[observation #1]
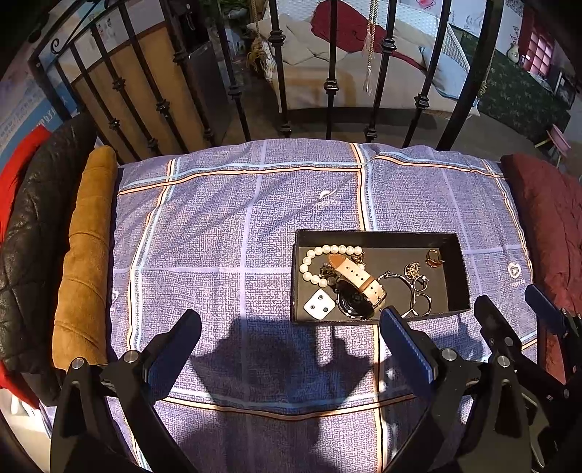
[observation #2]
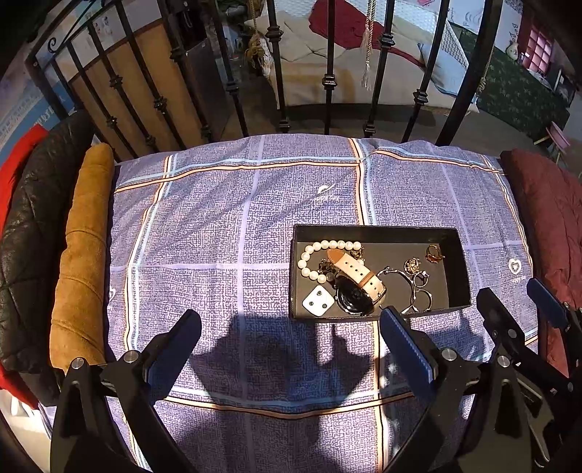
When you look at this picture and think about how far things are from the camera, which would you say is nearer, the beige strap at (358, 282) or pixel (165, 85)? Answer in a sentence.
Between the beige strap at (358, 282) and pixel (165, 85), the one that comes first in depth is the beige strap at (358, 282).
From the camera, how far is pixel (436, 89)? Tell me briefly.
Pixel (436, 89) sits 692 millimetres from the camera.
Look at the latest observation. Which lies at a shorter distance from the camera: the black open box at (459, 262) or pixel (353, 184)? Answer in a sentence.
Between the black open box at (459, 262) and pixel (353, 184), the one more in the foreground is the black open box at (459, 262).
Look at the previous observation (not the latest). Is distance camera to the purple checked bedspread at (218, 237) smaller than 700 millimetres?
yes
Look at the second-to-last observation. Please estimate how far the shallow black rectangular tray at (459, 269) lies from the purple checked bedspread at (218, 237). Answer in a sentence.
In the real scene, the shallow black rectangular tray at (459, 269) and the purple checked bedspread at (218, 237) are separated by 302 millimetres, point to point.
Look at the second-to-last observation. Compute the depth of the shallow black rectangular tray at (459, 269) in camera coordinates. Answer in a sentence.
From the lens, the shallow black rectangular tray at (459, 269) is about 211 millimetres away.
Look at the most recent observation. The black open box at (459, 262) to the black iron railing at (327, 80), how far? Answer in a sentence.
The Euclidean distance from the black open box at (459, 262) to the black iron railing at (327, 80) measures 452 millimetres.
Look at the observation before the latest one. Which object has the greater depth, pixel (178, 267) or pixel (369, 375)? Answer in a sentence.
Comparing pixel (178, 267) with pixel (369, 375), the object at greater depth is pixel (178, 267).
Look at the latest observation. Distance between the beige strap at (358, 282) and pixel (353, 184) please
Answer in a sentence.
Going straight from the beige strap at (358, 282) to pixel (353, 184) covers 150 millimetres.
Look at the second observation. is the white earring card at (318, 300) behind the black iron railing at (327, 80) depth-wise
no
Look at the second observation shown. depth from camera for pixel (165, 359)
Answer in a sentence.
As far as I can tell, pixel (165, 359) is 65 millimetres from the camera.
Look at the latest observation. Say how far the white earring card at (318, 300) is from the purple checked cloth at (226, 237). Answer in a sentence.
Between the white earring card at (318, 300) and the purple checked cloth at (226, 237), the distance is 134 millimetres.
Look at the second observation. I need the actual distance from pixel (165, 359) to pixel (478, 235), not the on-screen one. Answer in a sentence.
Pixel (478, 235) lies at a distance from pixel (165, 359) of about 385 millimetres.
